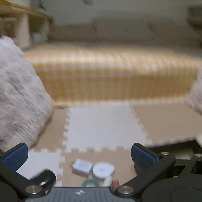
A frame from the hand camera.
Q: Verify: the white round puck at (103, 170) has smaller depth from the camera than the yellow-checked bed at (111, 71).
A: Yes
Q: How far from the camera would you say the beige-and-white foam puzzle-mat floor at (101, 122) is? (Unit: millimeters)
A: ~607 millimeters
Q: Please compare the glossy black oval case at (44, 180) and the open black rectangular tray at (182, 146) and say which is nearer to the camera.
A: The glossy black oval case
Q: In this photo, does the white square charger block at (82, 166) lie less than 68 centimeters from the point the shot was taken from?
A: Yes
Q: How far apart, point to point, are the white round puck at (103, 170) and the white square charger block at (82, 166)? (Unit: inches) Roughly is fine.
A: ~2 inches
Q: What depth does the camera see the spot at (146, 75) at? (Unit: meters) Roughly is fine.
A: ~0.67 meters
